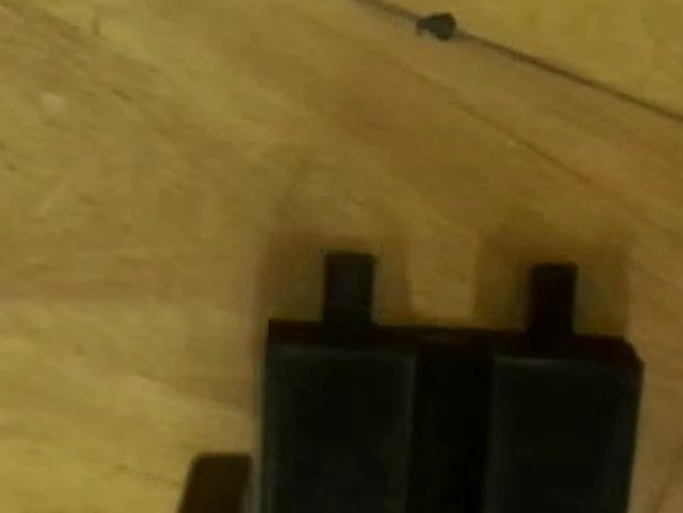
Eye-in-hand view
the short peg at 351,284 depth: 22 cm
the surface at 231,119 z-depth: 22 cm
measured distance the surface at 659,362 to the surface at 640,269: 2 cm
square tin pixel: No square tin in view
